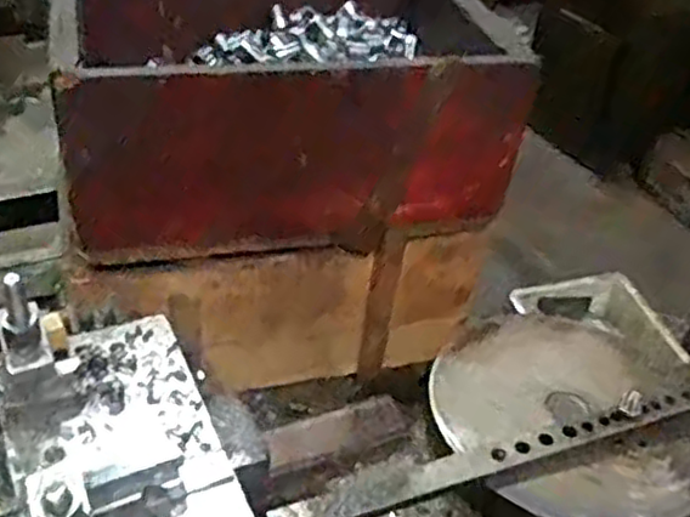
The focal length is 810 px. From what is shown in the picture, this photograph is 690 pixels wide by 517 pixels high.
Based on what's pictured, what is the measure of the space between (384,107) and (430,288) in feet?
0.638

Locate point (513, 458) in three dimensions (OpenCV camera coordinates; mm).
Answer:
(105, 126, 524)

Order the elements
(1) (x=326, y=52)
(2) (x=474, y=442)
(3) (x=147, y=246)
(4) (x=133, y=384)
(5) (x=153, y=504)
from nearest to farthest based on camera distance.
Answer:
(5) (x=153, y=504) → (4) (x=133, y=384) → (2) (x=474, y=442) → (3) (x=147, y=246) → (1) (x=326, y=52)

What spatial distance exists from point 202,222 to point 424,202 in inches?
7.14

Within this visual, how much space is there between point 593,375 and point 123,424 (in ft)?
1.112

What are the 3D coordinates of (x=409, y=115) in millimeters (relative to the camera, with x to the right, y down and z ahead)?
(48, -106, 608)

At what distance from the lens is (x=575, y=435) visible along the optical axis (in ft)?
1.788

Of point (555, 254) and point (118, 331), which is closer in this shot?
point (118, 331)

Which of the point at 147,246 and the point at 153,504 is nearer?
the point at 153,504

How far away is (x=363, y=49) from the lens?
0.707m

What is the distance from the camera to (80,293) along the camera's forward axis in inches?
24.01

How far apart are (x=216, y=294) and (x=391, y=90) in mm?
216

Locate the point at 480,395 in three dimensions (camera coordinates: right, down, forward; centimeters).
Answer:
(9.3, 9.5, 57.5)

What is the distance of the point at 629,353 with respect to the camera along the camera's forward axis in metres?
0.641

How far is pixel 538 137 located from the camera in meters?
2.577

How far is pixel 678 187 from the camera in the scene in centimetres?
242.5

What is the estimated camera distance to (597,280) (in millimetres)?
855

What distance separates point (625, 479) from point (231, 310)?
31.9 centimetres

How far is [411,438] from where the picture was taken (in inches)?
22.92

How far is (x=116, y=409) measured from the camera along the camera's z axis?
467mm

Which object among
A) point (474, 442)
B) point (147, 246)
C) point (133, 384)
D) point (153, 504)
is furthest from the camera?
point (147, 246)

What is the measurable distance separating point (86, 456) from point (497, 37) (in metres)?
0.458
